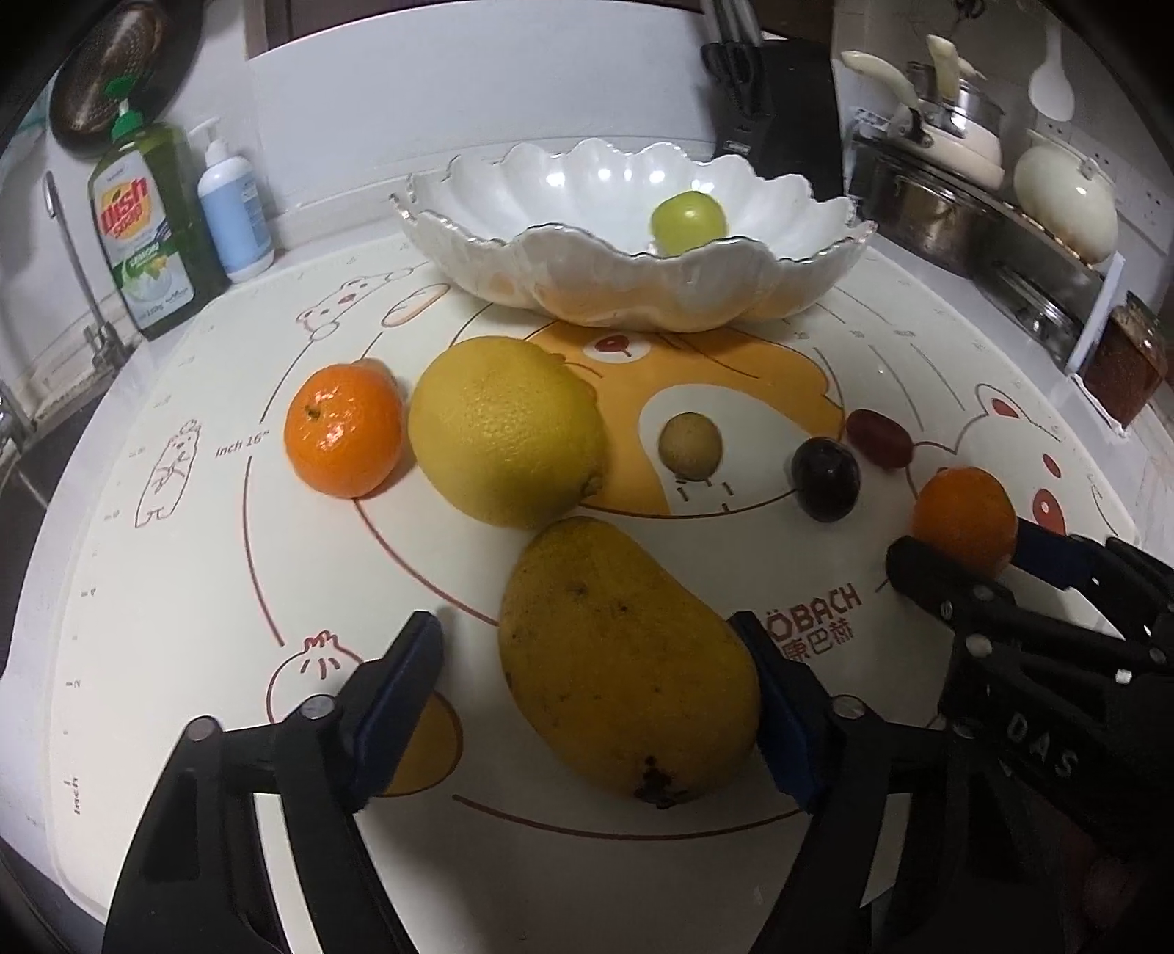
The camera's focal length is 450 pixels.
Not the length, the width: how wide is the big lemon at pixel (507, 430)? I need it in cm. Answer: 5.1 cm
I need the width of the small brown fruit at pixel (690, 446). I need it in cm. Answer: 2.2 cm
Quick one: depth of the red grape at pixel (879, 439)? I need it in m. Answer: 0.156 m
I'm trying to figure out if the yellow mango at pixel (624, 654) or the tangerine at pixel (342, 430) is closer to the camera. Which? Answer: the yellow mango
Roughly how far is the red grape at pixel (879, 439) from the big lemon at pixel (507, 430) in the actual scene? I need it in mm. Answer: 149 mm
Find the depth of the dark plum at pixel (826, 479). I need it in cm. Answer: 13.5 cm
